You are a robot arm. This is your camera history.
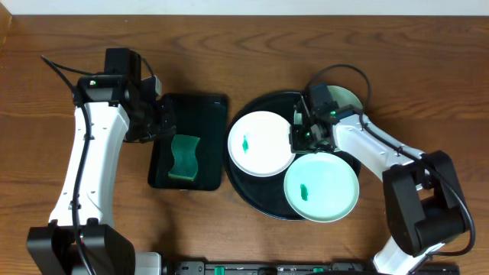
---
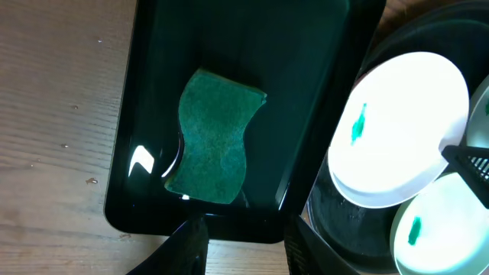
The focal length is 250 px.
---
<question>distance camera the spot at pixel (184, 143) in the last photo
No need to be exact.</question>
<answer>Roughly 223 mm.</answer>
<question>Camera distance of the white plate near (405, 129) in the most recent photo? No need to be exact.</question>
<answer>Approximately 297 mm.</answer>
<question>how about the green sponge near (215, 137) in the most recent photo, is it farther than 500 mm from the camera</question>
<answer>no</answer>
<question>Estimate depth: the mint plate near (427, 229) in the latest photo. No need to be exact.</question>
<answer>Roughly 359 mm from the viewpoint.</answer>
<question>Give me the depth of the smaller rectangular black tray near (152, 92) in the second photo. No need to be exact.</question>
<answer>Its depth is about 224 mm.</answer>
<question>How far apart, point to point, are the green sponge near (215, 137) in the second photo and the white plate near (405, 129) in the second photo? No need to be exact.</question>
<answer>232 mm</answer>
